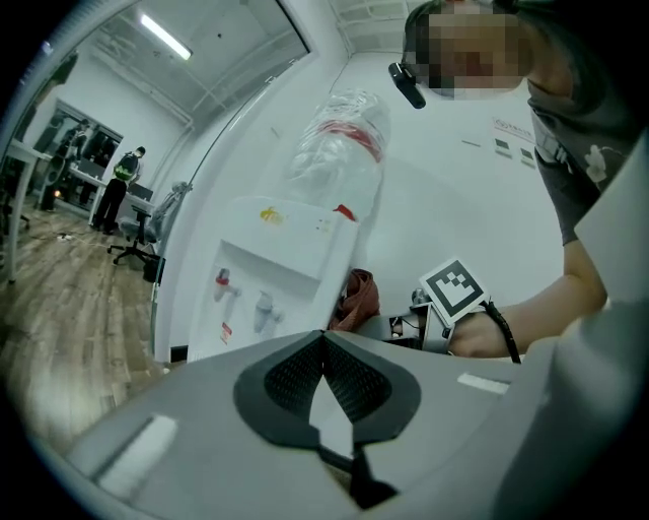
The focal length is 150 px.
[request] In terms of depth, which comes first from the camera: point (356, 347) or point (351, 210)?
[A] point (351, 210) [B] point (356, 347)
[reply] [B] point (356, 347)
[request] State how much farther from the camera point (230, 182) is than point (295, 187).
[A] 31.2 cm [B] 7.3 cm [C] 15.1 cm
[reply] [A] 31.2 cm
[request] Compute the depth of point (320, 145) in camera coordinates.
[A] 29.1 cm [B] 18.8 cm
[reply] [A] 29.1 cm
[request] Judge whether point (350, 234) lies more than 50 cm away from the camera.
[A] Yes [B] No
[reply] [B] No
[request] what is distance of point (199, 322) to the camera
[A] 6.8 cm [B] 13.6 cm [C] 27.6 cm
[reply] [C] 27.6 cm
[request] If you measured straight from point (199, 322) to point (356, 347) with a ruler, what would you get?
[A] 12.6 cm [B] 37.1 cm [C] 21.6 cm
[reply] [B] 37.1 cm
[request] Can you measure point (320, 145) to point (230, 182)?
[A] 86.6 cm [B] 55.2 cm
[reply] [B] 55.2 cm
